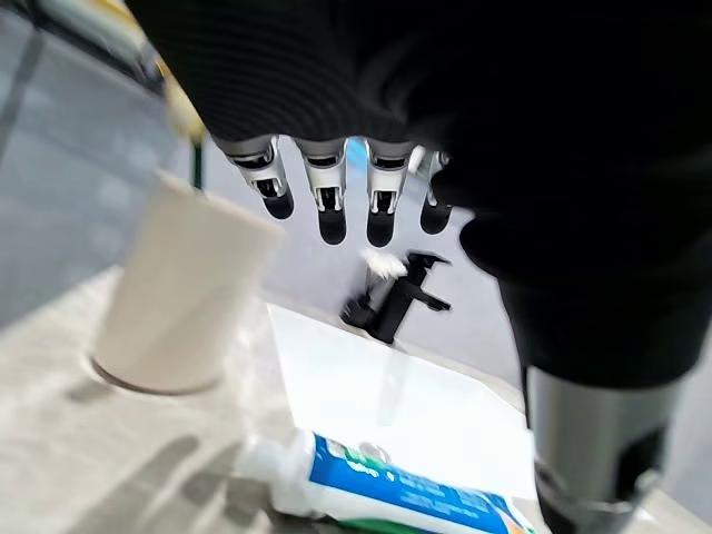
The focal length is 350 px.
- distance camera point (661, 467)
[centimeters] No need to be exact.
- 7 cm
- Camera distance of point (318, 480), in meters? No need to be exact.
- 0.16 m
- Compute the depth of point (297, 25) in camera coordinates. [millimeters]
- 55 mm
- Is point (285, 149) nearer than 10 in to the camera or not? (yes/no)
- no
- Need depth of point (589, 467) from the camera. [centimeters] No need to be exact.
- 8 cm
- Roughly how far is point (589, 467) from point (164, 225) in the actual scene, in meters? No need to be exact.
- 0.21 m
